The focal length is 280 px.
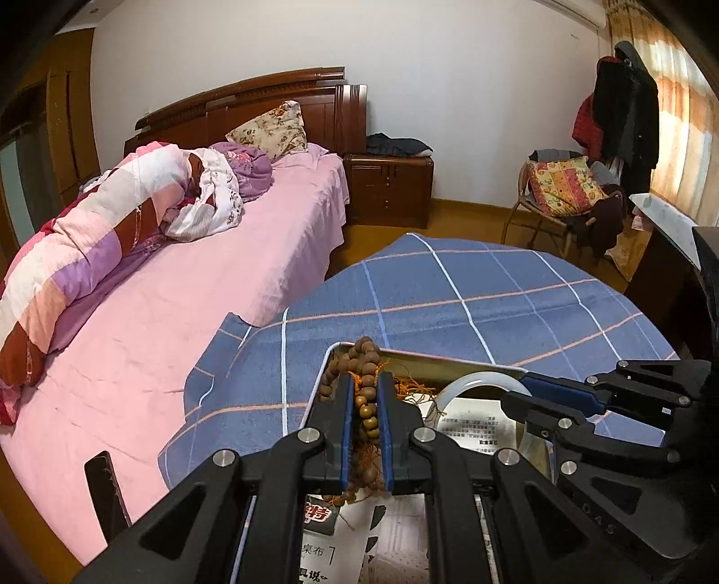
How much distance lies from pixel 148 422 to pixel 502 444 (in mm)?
450

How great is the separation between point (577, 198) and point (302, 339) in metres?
1.493

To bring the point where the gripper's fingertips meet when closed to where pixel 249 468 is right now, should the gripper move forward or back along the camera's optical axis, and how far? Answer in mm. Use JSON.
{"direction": "back", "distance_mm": 66}

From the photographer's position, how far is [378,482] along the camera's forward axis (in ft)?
0.367

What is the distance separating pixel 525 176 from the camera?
1202mm

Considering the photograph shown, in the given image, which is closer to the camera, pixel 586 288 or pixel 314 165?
pixel 586 288

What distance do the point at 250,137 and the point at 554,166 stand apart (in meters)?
1.748

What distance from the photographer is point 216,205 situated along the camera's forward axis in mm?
748

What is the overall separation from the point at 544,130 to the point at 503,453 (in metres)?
2.441

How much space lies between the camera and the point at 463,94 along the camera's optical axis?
139.7cm

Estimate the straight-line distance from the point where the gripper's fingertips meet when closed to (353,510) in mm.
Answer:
89

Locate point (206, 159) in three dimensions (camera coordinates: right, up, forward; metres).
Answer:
(-0.592, 0.571, 0.815)

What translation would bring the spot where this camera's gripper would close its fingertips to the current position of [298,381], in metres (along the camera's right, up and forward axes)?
(-0.049, -0.021, 0.076)

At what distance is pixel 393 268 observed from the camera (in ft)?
1.043

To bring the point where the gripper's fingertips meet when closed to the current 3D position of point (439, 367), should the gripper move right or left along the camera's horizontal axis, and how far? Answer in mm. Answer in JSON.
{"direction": "right", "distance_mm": 54}

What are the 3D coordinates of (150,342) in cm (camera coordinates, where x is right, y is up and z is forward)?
(-40.8, -6.3, 41.7)

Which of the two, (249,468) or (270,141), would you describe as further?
(270,141)

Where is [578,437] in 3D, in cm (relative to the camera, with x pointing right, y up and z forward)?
(9.4, -5.5, 8.3)

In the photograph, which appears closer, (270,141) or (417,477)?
(417,477)

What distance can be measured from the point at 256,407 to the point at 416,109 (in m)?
2.029

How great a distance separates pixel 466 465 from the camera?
61 millimetres

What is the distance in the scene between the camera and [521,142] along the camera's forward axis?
1.573 metres

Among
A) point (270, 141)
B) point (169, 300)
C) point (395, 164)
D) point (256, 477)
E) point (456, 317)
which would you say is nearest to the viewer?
point (256, 477)

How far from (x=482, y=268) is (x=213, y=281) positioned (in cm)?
54.5

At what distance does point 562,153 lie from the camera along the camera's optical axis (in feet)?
3.631

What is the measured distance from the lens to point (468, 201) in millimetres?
1975

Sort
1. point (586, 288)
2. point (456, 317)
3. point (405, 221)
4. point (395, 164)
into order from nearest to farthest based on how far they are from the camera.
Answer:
1. point (456, 317)
2. point (586, 288)
3. point (395, 164)
4. point (405, 221)
